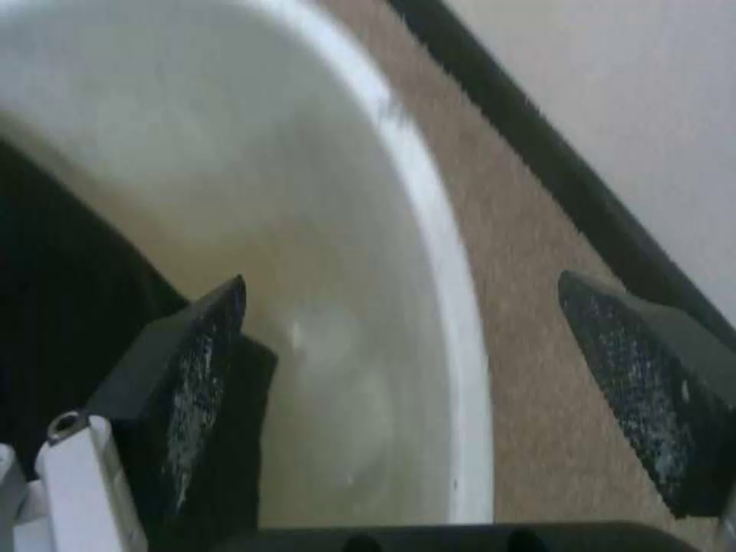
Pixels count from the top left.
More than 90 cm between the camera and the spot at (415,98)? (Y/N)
N.
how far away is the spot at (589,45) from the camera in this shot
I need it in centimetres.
30.6 cm.
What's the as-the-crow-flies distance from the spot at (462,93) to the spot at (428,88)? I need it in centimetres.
4.0 cm.
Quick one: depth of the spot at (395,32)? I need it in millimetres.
461 mm.
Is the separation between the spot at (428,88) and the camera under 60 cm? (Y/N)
Y.
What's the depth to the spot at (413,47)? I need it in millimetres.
454 mm.
